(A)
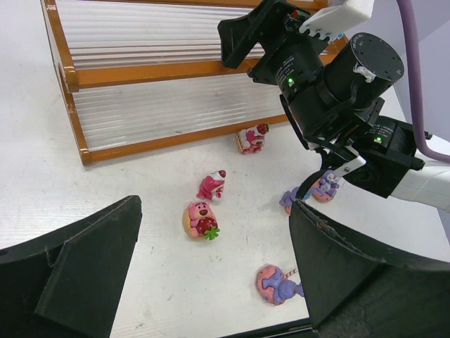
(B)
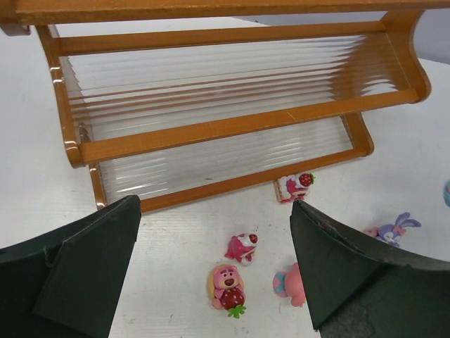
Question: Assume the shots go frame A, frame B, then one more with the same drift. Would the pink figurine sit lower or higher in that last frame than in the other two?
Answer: Lower.

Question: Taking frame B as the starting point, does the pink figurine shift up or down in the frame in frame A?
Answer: Up.

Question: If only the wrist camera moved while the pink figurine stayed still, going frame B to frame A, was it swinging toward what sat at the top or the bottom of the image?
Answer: The bottom.

